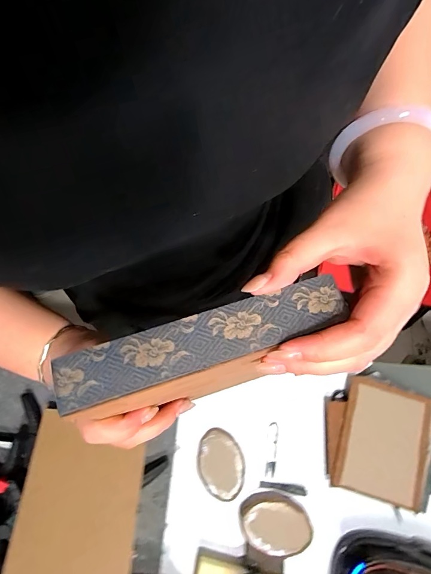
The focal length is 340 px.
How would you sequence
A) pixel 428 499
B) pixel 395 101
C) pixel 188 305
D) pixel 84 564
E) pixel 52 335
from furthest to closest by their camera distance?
pixel 428 499, pixel 84 564, pixel 188 305, pixel 52 335, pixel 395 101

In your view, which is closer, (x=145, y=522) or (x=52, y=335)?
(x=52, y=335)

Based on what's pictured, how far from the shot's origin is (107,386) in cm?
18.4

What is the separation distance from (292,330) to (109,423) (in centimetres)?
14.8

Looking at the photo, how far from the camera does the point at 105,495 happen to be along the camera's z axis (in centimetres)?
61.5

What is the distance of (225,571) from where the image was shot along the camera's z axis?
1.981 ft

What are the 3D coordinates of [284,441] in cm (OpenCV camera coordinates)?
(13.6, 30.5, 67.6)

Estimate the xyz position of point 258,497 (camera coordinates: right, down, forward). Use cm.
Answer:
(8.1, 40.0, 65.2)

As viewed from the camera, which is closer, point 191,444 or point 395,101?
point 395,101

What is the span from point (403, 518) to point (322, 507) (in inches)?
5.93

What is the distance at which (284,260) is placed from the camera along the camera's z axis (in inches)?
7.84

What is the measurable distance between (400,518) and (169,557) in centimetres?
43.6

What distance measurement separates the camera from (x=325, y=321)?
195 millimetres

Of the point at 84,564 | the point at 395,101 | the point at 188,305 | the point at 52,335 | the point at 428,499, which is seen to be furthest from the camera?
the point at 428,499

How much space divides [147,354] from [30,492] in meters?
0.605

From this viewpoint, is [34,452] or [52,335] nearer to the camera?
[52,335]

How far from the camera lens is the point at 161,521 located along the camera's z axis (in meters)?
0.658

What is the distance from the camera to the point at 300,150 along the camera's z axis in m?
0.214

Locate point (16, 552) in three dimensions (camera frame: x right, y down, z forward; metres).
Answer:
(-0.327, 0.437, 0.564)

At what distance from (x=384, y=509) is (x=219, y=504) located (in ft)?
1.015

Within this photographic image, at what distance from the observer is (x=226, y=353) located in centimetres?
19.0

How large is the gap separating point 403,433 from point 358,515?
0.571 ft

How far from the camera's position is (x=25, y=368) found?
322 mm
